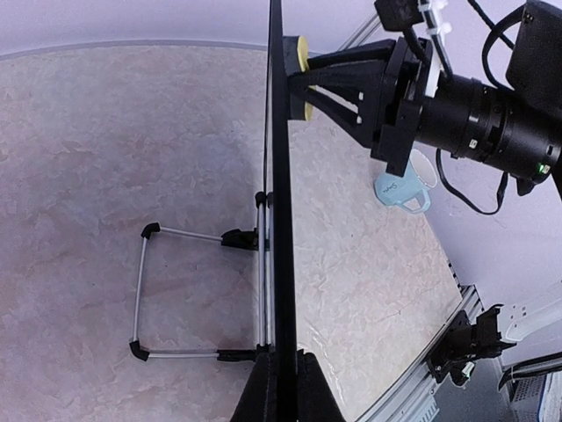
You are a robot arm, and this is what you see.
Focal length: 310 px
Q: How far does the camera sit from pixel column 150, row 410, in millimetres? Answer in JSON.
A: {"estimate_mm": 264}
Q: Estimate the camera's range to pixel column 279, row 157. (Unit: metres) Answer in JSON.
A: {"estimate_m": 0.106}
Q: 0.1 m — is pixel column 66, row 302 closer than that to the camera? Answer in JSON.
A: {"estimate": false}
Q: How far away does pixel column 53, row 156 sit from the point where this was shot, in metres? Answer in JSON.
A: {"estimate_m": 0.316}
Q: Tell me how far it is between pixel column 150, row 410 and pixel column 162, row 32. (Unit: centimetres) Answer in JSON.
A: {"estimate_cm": 61.2}
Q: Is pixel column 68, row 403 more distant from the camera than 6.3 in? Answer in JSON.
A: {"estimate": true}
